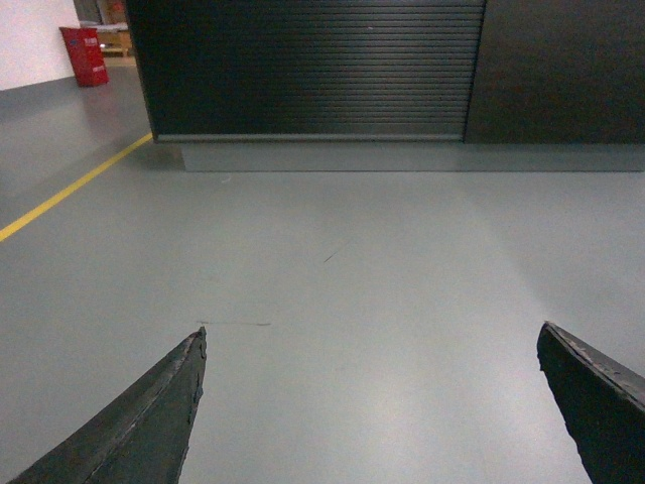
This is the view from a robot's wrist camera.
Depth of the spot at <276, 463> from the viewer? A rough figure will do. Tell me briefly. The spot at <276, 463> lies at roughly 68 centimetres from the camera.
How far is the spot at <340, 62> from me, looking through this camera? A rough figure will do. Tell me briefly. The spot at <340, 62> sits 159 centimetres from the camera.
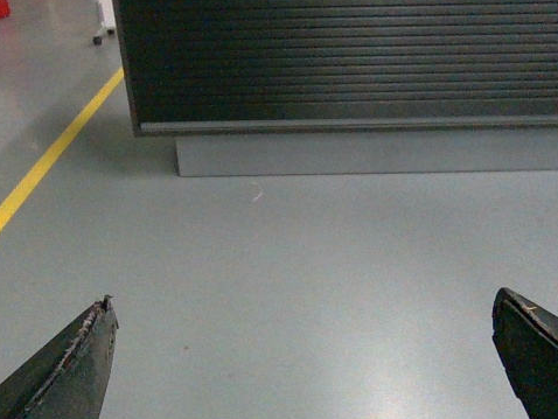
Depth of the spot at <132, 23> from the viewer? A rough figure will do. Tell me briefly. The spot at <132, 23> lies at roughly 105 centimetres from the camera.
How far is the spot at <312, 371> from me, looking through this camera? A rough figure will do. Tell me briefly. The spot at <312, 371> sits 78 centimetres from the camera.
